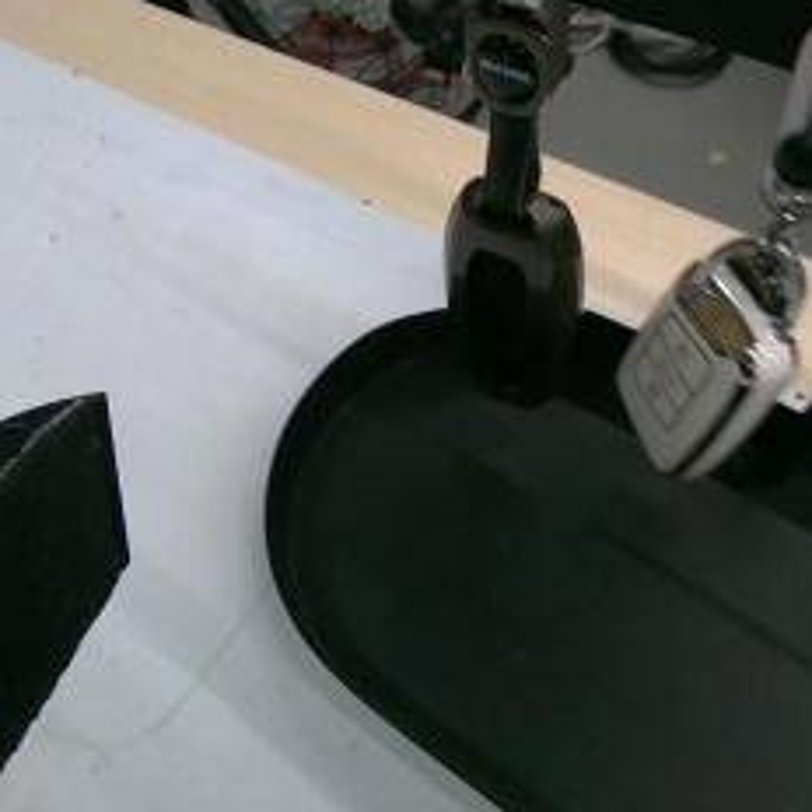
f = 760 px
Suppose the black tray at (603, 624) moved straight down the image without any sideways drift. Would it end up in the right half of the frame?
yes
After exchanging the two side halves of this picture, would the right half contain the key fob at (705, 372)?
no
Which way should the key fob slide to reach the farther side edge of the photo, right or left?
left
